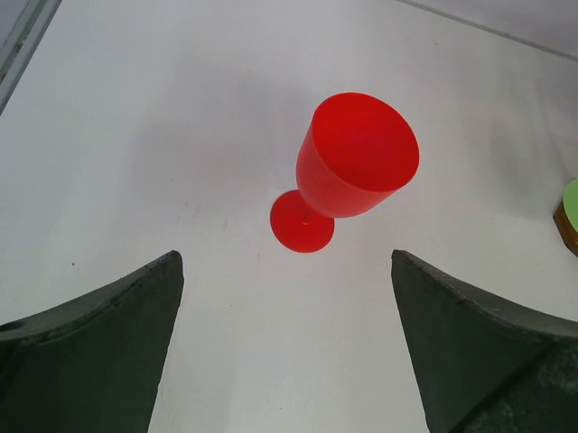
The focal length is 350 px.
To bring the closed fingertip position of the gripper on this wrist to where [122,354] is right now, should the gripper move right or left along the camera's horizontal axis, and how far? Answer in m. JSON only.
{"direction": "left", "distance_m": 0.044}

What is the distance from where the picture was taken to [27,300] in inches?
12.25

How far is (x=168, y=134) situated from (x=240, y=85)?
0.12 m

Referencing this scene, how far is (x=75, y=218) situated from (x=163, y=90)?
17.9cm

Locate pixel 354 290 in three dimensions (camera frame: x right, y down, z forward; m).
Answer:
(0.069, 0.081, 0.386)

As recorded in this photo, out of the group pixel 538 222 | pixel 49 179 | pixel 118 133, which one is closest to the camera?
pixel 49 179

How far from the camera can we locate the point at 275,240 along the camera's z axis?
0.39 metres

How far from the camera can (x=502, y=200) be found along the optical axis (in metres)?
0.48

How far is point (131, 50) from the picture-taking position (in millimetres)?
423

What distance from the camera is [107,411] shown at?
0.09 metres

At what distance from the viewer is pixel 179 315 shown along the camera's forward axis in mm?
337

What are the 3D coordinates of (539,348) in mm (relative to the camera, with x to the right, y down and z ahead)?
(44, 23, 61)

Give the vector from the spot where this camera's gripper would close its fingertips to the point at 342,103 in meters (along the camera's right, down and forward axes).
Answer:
(0.041, -0.104, 0.115)

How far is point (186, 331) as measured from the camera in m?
0.33

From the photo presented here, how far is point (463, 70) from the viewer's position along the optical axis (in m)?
0.56

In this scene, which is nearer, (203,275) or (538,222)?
(203,275)

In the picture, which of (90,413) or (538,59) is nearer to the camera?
(90,413)

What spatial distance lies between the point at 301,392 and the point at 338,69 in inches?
16.17

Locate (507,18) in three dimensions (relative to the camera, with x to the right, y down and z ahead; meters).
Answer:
(0.374, -0.346, 0.604)

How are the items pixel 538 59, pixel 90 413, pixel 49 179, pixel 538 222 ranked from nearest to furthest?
pixel 90 413, pixel 49 179, pixel 538 222, pixel 538 59

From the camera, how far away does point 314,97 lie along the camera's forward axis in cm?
46.4

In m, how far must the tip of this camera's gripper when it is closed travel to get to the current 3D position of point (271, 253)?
0.23

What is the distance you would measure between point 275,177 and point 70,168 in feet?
0.71

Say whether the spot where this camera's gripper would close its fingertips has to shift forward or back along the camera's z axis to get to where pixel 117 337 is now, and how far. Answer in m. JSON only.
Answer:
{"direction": "back", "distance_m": 0.056}

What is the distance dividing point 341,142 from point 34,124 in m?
0.33

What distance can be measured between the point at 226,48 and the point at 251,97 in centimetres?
8.2
